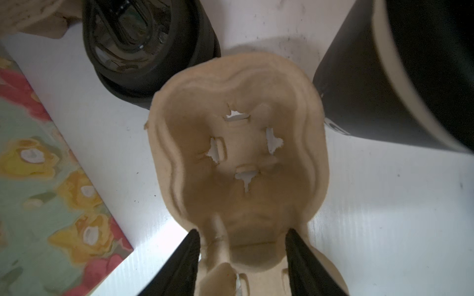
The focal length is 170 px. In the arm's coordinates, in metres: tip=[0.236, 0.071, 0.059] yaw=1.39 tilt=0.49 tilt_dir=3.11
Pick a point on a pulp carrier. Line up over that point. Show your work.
Pulp carrier: pixel (241, 146)
Going straight down, the gripper lands at: (241, 233)
Error right in the picture: about -0.002 m
Error up in the picture: about 0.051 m
Picture right, in the arm's axes = (cos(yaw), sin(yaw)) = (cos(1.39), sin(1.39)) = (0.180, 0.984)
Picture up, in the arm's axes = (-sin(yaw), cos(yaw)) = (-0.984, 0.180)
Move = error right * picture right + error up * picture up = -0.002 * (0.180, 0.984) + 0.051 * (-0.984, 0.180) = (-0.051, 0.007) m
New position = tip + move = (0.236, 0.071) + (-0.051, 0.007) = (0.185, 0.078) m
Length of the move = sqrt((-0.051)^2 + 0.007^2) = 0.051 m
Lined up before the move (within 0.02 m)? 0.051 >= 0.02, so no
